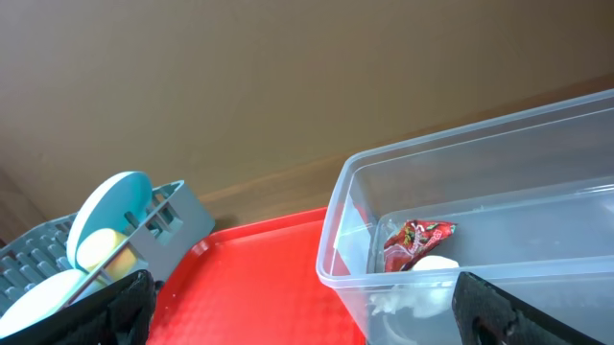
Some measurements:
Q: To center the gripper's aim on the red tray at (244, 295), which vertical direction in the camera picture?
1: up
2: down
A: 2
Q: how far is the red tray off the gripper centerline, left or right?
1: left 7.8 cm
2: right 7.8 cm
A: 1
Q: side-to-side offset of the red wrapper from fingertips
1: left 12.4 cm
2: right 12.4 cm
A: 2
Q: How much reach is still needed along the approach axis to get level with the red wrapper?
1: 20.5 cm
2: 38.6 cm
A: 1
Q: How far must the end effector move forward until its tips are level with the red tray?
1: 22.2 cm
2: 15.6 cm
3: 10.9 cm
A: 1
